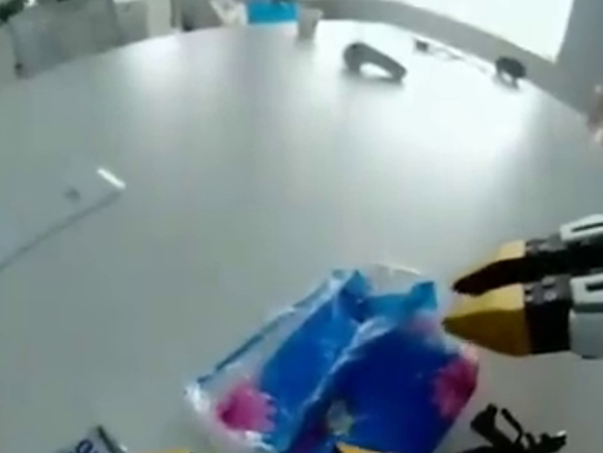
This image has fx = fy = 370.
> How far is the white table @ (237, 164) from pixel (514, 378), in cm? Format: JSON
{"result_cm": 28.3}
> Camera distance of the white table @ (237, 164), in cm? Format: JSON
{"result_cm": 33.4}
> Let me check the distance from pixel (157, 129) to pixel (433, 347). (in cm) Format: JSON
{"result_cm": 34.9}
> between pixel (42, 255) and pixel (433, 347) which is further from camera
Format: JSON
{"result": "pixel (42, 255)"}
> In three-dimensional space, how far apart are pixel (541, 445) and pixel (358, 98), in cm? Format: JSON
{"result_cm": 49.4}
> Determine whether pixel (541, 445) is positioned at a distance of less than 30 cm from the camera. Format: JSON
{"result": true}
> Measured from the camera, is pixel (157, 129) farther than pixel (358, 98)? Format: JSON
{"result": false}
